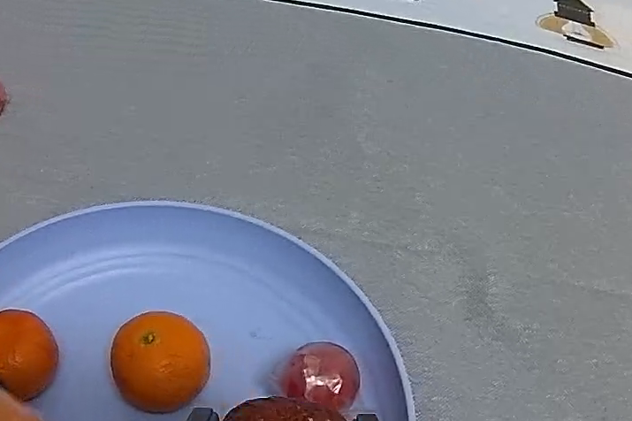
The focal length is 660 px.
### With only rightward moves allowed in the camera's view, which of the orange fruit near column 156, row 352 or the red fruit near column 323, row 372 should be moved to close the gap between them?
the orange fruit

### Which piece, right or left, would the orange fruit near column 156, row 352 land in if the picture were sliced top to bottom at a point between the red fruit near column 323, row 372 and the orange fruit near column 156, row 352?
left

